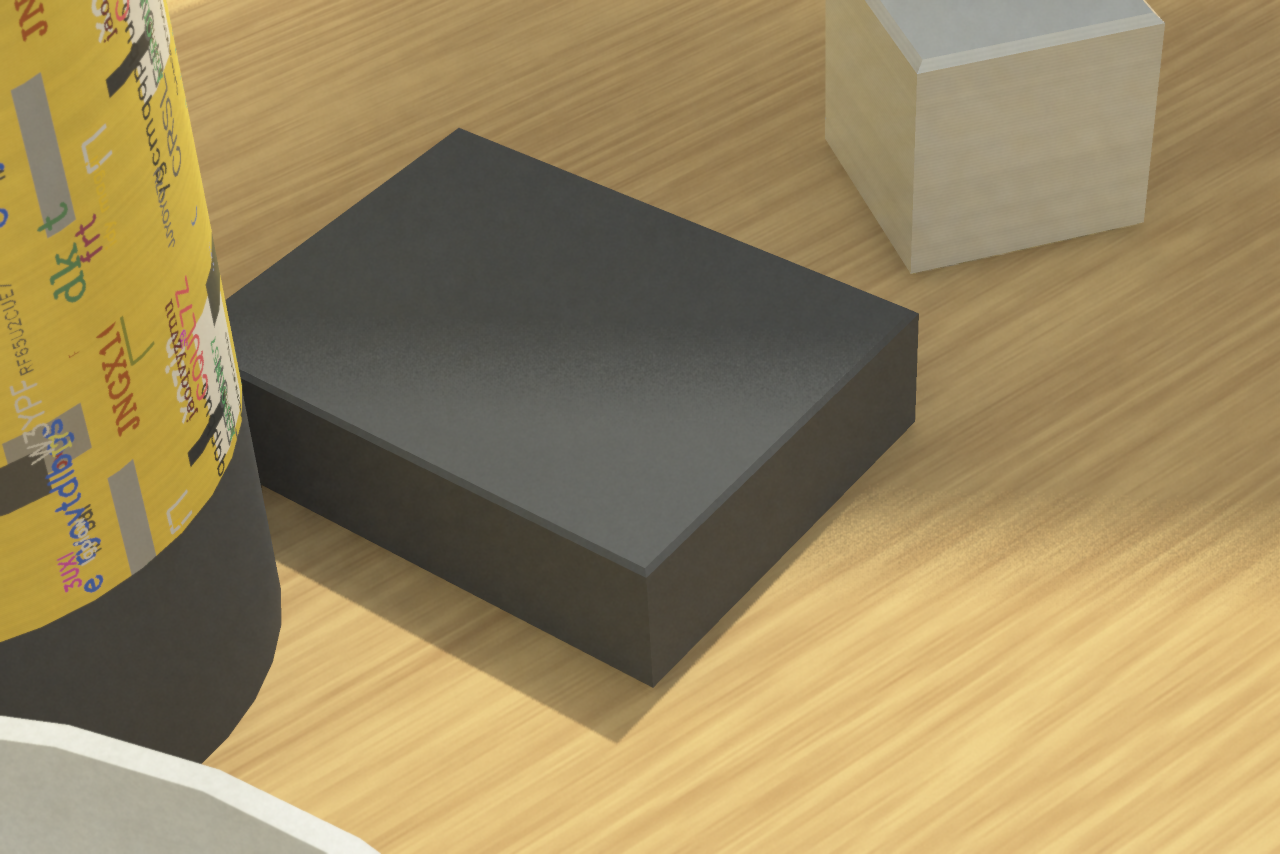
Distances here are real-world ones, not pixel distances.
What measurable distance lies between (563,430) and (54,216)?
3.93 inches

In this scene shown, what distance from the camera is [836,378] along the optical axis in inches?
14.59

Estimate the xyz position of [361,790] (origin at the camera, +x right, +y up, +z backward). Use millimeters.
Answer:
(-39, -50, -345)

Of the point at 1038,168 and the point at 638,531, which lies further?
the point at 1038,168

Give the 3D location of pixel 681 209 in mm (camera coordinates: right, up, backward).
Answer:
(7, 39, -445)

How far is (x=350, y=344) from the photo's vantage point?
0.382 m

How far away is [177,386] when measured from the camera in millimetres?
318

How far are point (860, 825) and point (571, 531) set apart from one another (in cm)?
5.7

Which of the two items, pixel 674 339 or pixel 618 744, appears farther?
pixel 674 339

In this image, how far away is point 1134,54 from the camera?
0.409 meters

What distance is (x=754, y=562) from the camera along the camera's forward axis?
0.368 metres

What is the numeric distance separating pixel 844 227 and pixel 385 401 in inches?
4.11

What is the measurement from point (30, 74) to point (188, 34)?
22.7 centimetres

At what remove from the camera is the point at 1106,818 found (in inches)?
13.20

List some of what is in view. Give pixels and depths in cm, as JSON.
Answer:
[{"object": "box", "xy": [565, 395], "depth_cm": 37.1}]

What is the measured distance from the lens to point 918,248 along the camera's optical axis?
42.2 cm

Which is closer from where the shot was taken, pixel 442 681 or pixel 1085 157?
pixel 442 681

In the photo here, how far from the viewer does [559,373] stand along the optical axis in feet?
1.229
